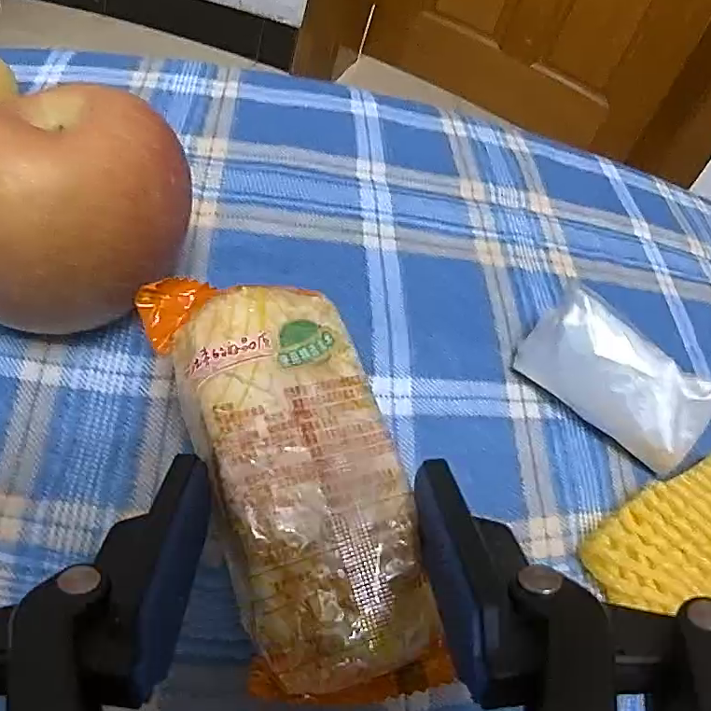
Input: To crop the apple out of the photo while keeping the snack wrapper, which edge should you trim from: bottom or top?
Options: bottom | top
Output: top
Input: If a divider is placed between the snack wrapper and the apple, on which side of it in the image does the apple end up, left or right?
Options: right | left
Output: left
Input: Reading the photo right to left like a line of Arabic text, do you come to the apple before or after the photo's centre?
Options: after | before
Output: after
